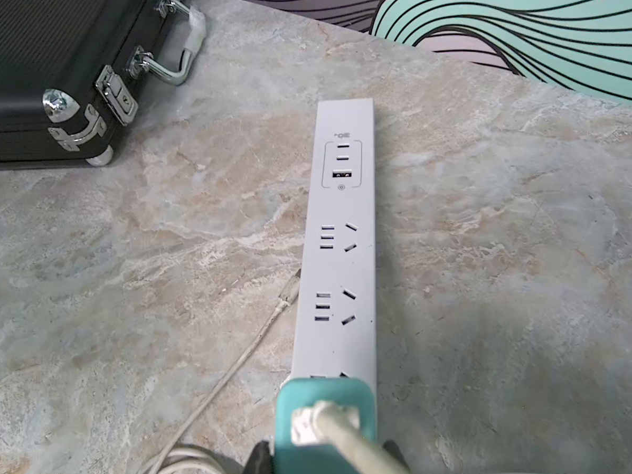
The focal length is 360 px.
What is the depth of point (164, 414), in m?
0.211
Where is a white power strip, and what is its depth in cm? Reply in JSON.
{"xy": [333, 339], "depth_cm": 19.2}
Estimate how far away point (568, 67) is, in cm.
30.9
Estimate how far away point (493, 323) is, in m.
0.218
